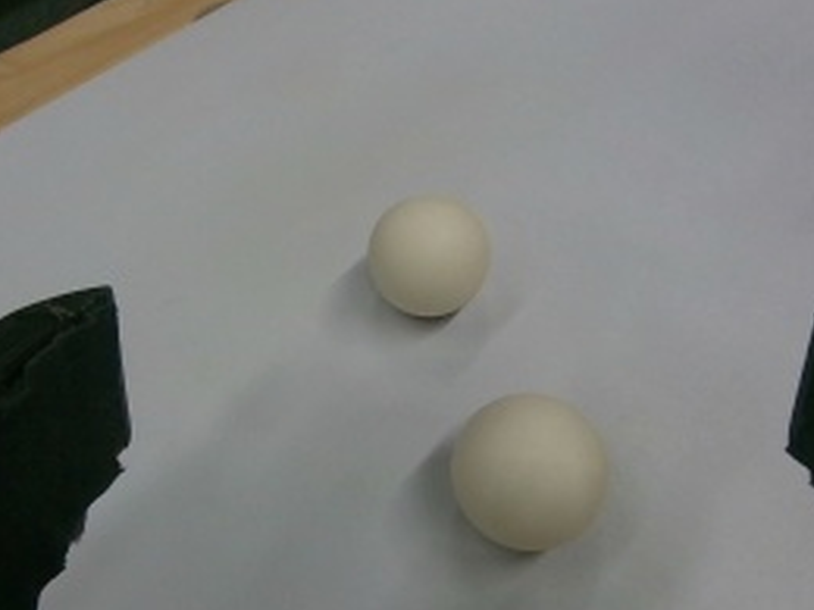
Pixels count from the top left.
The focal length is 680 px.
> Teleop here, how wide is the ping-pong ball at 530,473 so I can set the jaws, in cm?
Approx. 3.7 centimeters
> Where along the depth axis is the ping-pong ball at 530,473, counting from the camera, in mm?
Approx. 161 millimeters
